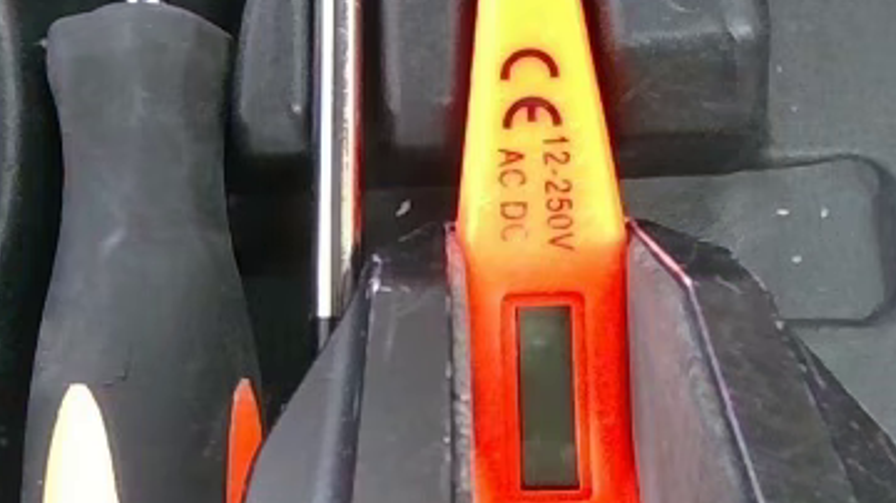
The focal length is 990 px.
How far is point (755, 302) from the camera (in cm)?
8.1
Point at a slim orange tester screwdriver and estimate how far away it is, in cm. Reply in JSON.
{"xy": [526, 150], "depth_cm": 9.5}
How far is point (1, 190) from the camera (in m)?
0.101
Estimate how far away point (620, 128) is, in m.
0.101
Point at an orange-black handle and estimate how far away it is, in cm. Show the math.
Pixel: (135, 427)
Edge pixels: (32, 396), (258, 410)
Size in the image = sqrt((258 - 32)^2 + (410 - 396)^2) = 226 px
Real size: about 2.2 cm
Depth = focal length * real size / size in the image = 990 * 2.2 / 226 = 9.6 cm
